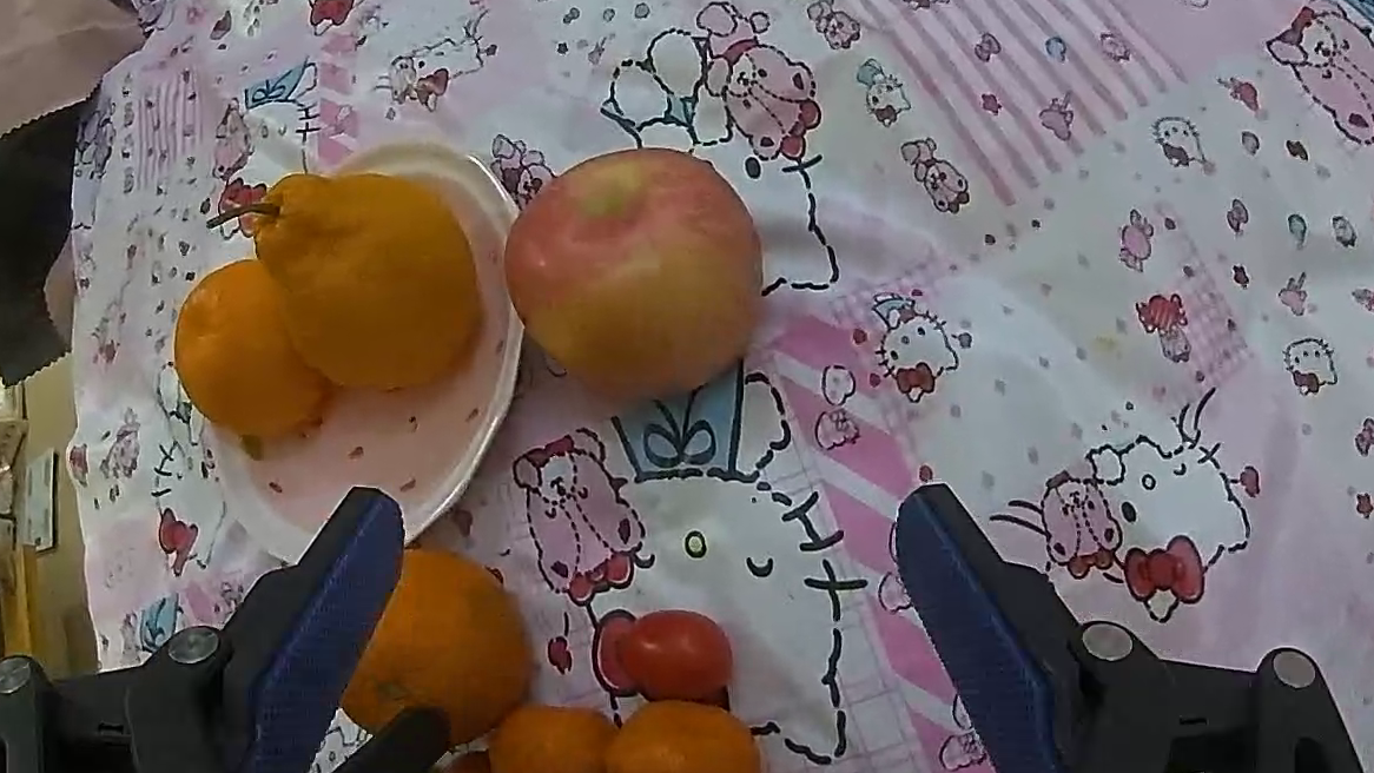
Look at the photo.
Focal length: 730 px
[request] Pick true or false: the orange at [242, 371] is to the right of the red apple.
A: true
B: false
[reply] B
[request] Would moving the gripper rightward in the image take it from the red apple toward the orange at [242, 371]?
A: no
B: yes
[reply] A
